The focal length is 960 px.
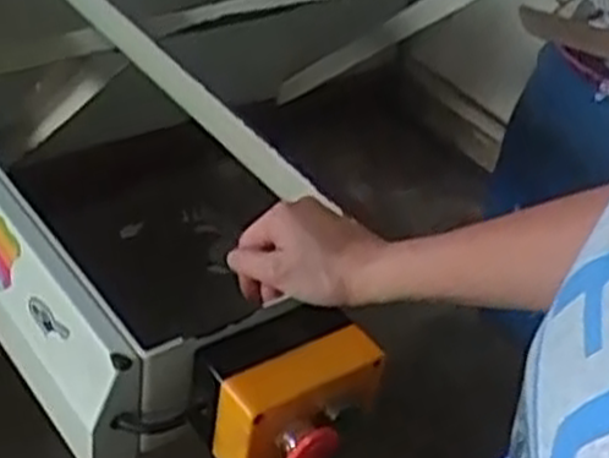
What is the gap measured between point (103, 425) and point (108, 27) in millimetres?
620

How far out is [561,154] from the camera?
5.159 feet

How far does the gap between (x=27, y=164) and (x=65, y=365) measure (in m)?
1.145

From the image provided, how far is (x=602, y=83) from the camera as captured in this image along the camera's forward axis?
1449 mm

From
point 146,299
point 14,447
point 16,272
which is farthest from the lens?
point 146,299

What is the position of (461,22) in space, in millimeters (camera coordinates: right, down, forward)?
(320, -421, 1996)

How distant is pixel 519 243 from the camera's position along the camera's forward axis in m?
0.577

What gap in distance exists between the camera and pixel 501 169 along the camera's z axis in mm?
1643

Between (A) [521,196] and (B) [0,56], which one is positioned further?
(A) [521,196]

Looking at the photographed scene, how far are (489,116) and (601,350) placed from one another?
192.5 cm

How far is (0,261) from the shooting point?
66.4 centimetres

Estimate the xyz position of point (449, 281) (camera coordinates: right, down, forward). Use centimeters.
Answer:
(8.9, 3.2, 59.7)

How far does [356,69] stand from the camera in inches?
76.20

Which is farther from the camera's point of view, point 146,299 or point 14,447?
point 146,299

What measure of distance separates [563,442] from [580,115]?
134.5cm

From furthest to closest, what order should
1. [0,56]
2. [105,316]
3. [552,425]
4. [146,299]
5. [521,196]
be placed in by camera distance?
[146,299], [521,196], [0,56], [105,316], [552,425]

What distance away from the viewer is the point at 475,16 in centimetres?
199.2

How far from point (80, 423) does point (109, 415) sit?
0.067ft

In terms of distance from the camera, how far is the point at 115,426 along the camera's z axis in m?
0.602

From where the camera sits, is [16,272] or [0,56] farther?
[0,56]

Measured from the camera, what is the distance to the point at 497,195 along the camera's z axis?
5.297 feet

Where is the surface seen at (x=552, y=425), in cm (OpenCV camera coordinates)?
(7.4, 5.8, 28.7)

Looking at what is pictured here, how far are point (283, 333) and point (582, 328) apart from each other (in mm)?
371
